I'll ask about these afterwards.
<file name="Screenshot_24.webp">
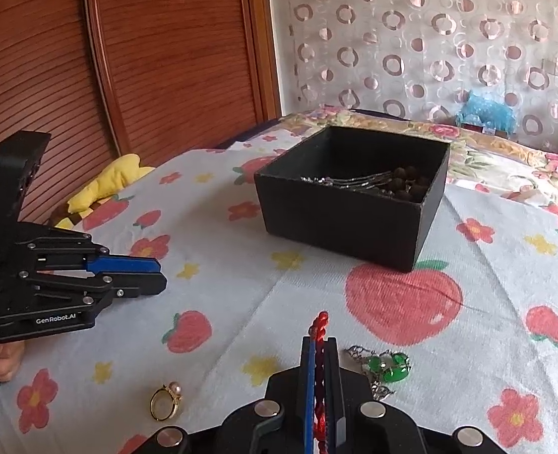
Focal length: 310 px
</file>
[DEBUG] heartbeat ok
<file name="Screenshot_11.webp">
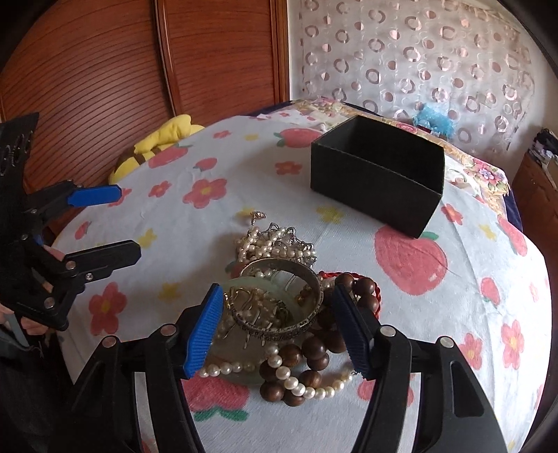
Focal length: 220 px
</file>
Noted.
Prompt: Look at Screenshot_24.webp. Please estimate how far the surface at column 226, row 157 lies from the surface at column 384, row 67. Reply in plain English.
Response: Going straight from the surface at column 226, row 157 to the surface at column 384, row 67 covers 71.9 inches.

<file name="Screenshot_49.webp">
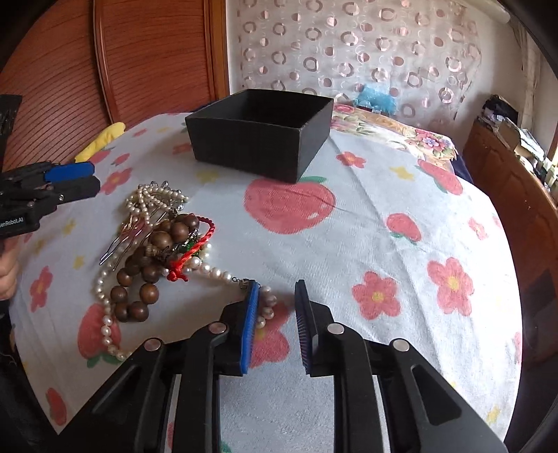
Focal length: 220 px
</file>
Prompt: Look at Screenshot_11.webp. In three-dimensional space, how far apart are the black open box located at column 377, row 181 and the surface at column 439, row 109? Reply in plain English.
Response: A string stretched from the black open box located at column 377, row 181 to the surface at column 439, row 109 would measure 78.5 inches.

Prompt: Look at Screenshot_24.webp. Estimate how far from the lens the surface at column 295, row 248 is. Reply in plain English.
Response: The camera is separated from the surface at column 295, row 248 by 9.6 inches.

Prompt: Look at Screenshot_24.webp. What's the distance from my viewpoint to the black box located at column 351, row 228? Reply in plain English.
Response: In camera coordinates, the black box located at column 351, row 228 has a depth of 8.3 inches.

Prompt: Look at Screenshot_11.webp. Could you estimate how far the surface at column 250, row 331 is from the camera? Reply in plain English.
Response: From where the picture was taken, the surface at column 250, row 331 is about 4.2 inches away.

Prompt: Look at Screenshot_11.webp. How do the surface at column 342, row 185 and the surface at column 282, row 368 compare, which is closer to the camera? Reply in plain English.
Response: For the surface at column 342, row 185 versus the surface at column 282, row 368, closer to the camera is the surface at column 282, row 368.

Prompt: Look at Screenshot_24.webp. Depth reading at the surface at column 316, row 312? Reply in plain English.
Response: The camera's distance to the surface at column 316, row 312 comes out to 7.4 inches.

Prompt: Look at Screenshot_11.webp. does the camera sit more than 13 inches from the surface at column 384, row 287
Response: nope

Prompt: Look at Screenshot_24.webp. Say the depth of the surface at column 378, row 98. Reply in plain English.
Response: In camera coordinates, the surface at column 378, row 98 has a depth of 76.5 inches.

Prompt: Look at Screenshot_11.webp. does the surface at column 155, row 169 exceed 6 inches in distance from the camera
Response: yep

